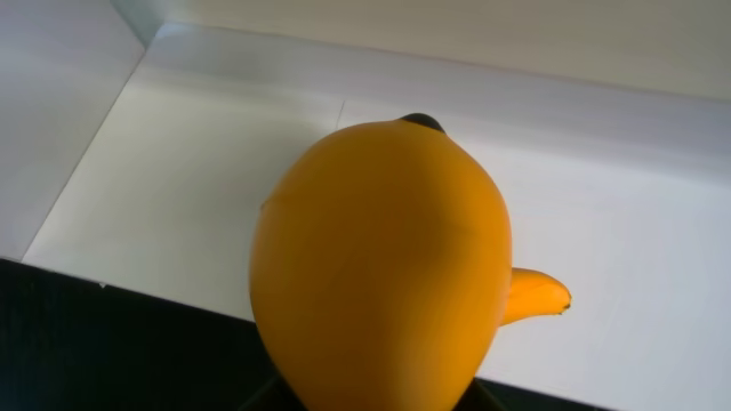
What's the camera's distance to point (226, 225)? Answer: 0.219 metres
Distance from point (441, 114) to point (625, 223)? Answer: 0.123 metres
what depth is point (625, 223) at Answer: 0.205 metres
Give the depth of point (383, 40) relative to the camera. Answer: 0.258 metres
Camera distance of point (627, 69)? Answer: 0.230 metres
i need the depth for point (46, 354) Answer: 0.227 metres
